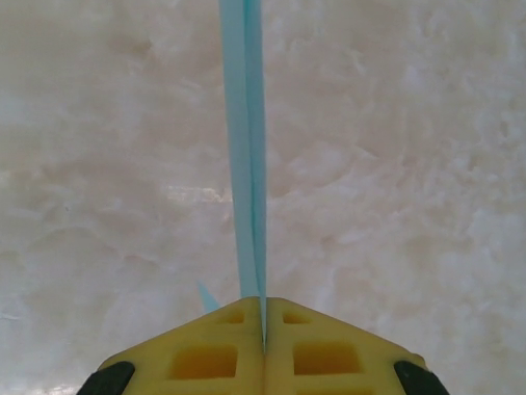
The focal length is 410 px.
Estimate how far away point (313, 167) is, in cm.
27.0
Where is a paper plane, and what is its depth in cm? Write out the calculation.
Position in the image: (245, 120)
Edge pixels: (228, 128), (264, 127)
Size in the image = sqrt((264 - 228)^2 + (128 - 127)^2) = 36 px
True size: about 2.3 cm
Depth = focal length * true size / size in the image = 410 * 2.3 / 36 = 26.2 cm
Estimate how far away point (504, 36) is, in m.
0.345
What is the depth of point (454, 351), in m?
0.325
